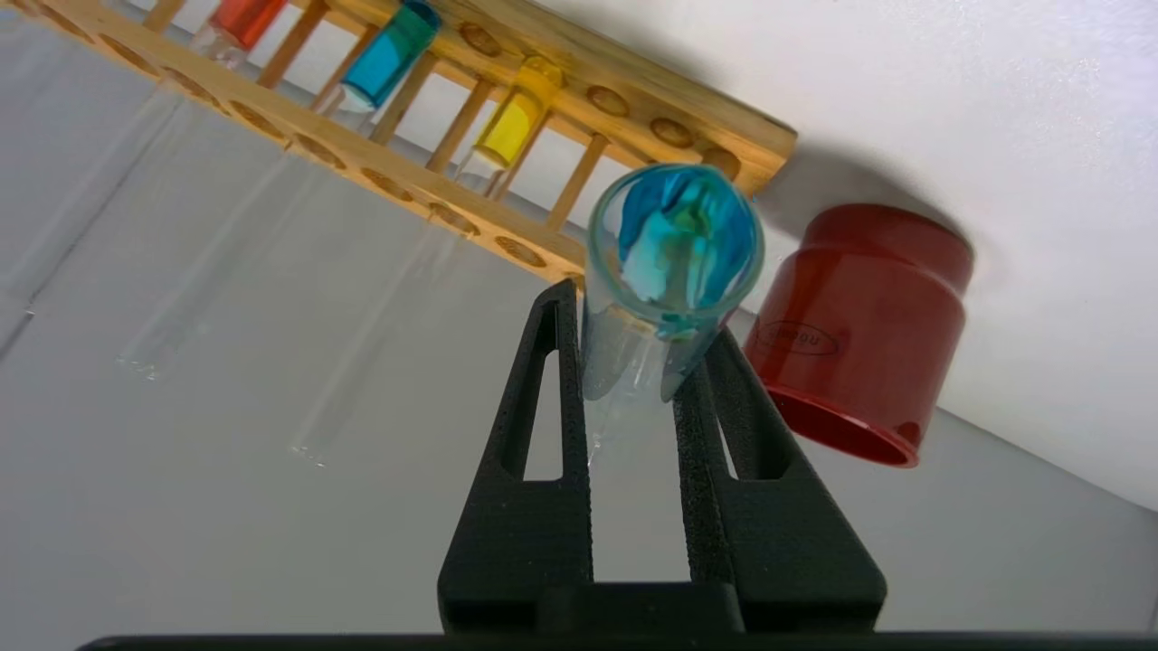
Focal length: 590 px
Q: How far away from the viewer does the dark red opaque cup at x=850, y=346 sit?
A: Approximately 0.219 metres.
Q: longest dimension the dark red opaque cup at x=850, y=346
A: Approximately 0.114 metres.
